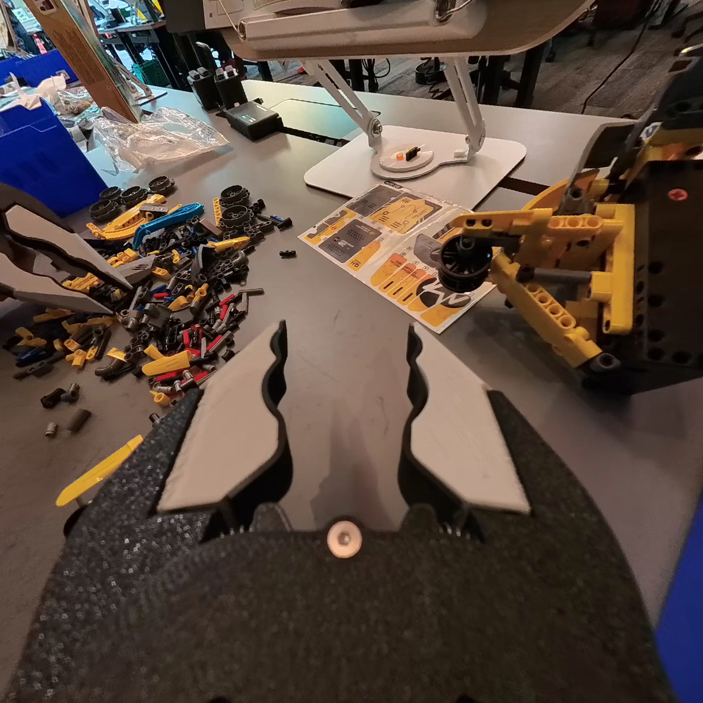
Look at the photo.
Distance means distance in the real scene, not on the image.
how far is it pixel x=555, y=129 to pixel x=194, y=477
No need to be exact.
0.48 m

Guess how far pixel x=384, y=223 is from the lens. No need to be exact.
0.29 m

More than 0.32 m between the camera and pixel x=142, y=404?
no

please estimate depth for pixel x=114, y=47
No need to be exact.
3.72 m

